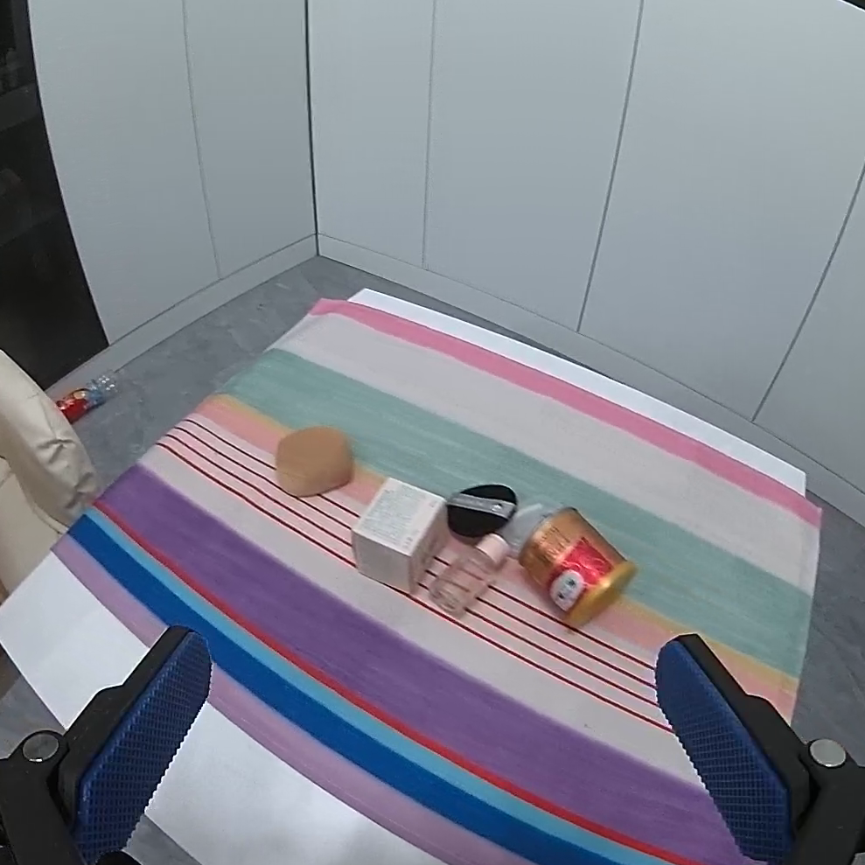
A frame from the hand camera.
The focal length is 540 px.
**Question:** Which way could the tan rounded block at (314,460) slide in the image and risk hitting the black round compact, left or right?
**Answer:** right

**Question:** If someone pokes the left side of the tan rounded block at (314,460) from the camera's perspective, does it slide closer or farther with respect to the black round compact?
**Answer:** closer

